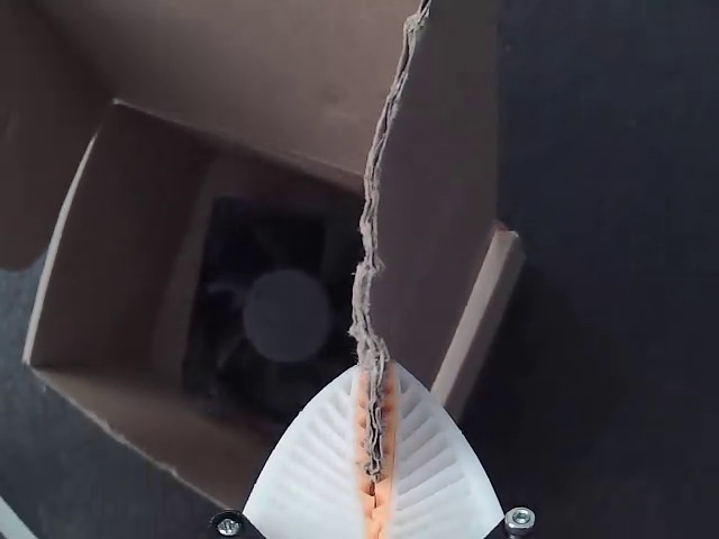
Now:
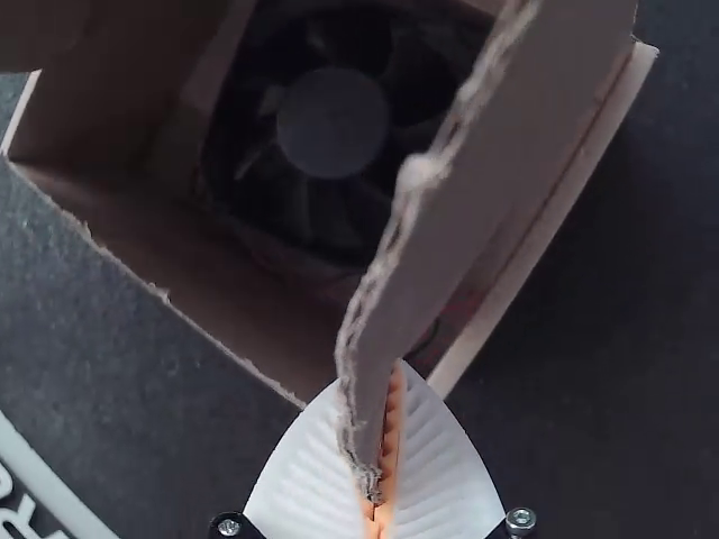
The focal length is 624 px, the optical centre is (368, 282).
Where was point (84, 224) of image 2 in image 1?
[94, 422]
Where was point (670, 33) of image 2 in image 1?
[572, 198]
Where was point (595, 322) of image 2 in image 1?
[513, 465]
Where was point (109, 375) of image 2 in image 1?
[128, 516]
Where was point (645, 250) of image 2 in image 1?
[552, 402]
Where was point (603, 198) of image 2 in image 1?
[513, 363]
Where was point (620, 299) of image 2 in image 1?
[533, 444]
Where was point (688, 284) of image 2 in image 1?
[594, 425]
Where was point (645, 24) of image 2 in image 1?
[548, 194]
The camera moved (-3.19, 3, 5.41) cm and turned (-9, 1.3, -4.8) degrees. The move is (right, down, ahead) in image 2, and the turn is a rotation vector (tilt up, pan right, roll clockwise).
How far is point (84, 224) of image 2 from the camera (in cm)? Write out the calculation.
In image 1: (94, 422)
Lens distortion: too large to triangulate
Depth ≈ 17.2 cm
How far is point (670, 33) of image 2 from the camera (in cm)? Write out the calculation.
In image 1: (572, 198)
Lens distortion: too large to triangulate
Depth ≈ 20.0 cm
